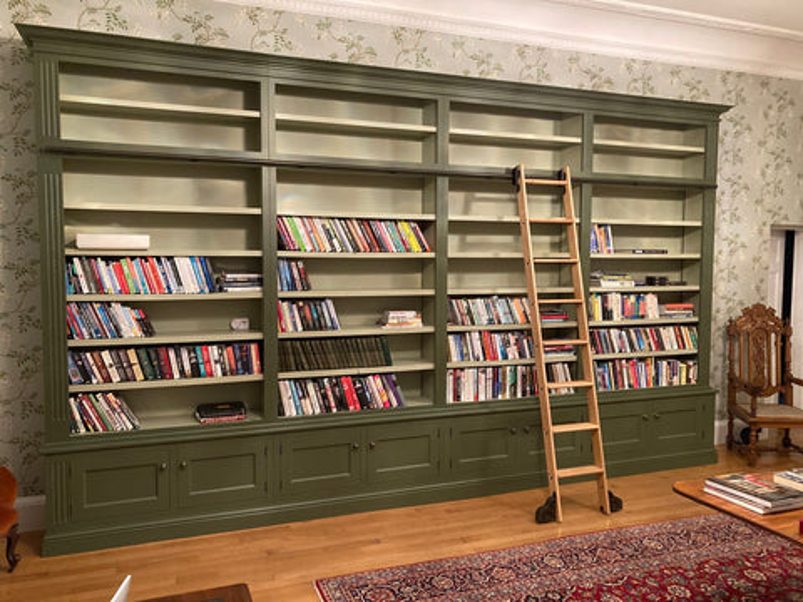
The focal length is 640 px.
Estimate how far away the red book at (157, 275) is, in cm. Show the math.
Edge pixels: (149, 257), (162, 294)
Physical size ≈ 22.2 cm
Apparent size = √((162 - 149)² + (294 - 257)²) = 39 px
Distance from the camera = focal length × physical size / apparent size = 640 × 22.2 / 39 = 364.3 cm
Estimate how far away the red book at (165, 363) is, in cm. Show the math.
Edge pixels: (162, 347), (166, 379)
Physical size ≈ 18.4 cm
Apparent size = √((166 - 162)² + (379 - 347)²) = 32 px
Distance from the camera = focal length × physical size / apparent size = 640 × 18.4 / 32 = 368.0 cm
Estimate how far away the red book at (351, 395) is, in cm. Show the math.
Edge pixels: (345, 376), (354, 411)
Physical size ≈ 22.5 cm
Apparent size = √((354 - 345)² + (411 - 376)²) = 36 px
Distance from the camera = focal length × physical size / apparent size = 640 × 22.5 / 36 = 400.0 cm
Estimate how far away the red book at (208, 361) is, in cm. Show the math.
Edge pixels: (204, 345), (210, 377)
Physical size ≈ 18.7 cm
Apparent size = √((210 - 204)² + (377 - 345)²) = 33 px
Distance from the camera = focal length × physical size / apparent size = 640 × 18.7 / 33 = 362.7 cm
